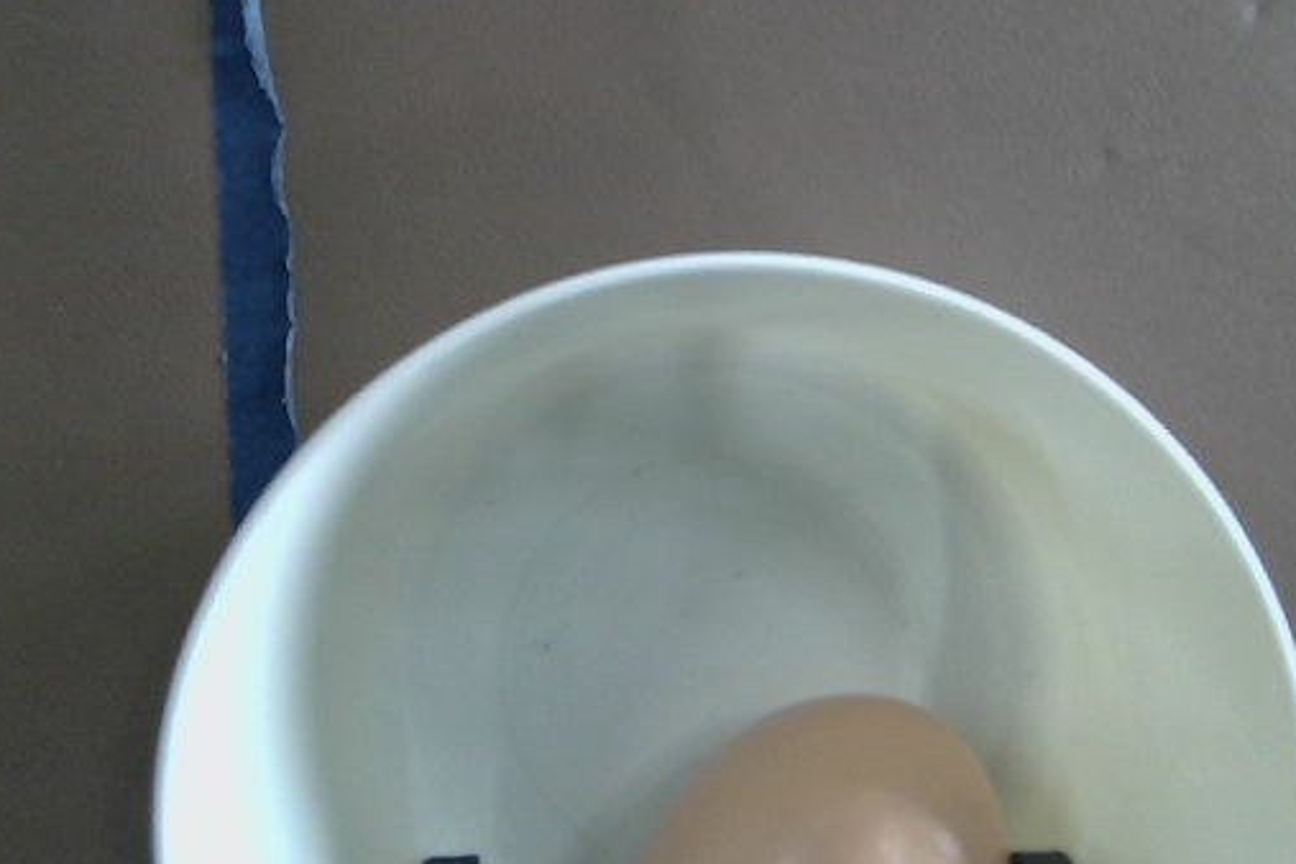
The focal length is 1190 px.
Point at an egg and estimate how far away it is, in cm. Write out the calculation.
Location: (837, 788)
Opposite edges: (694, 783), (990, 783)
Size in the image = 990 - 694 = 296 px
Real size: about 4.0 cm
Depth = focal length * real size / size in the image = 1190 * 4.0 / 296 = 16.1 cm
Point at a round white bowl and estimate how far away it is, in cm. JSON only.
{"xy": [484, 515], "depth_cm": 16.0}
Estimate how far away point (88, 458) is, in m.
0.17
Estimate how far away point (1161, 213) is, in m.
0.17
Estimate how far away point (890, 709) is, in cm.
16.1
